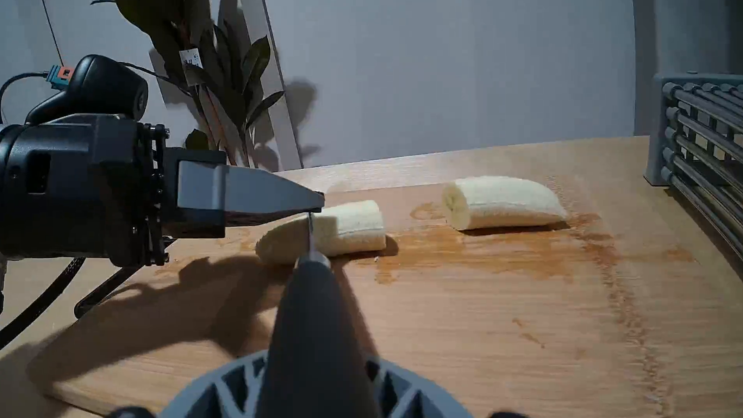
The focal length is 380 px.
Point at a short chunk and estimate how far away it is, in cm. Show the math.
Pixel: (352, 226)
Opposite edges: (257, 243), (383, 223)
Size in pixels = √((383 − 257)² + (243 − 223)²) = 128 px
Real size ≈ 8.6 cm
Distance from the camera = focal length × real size / size in pixels = 380 × 8.6 / 128 = 25.5 cm
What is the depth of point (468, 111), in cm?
143.1
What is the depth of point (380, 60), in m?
1.453
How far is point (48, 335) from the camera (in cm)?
27.9
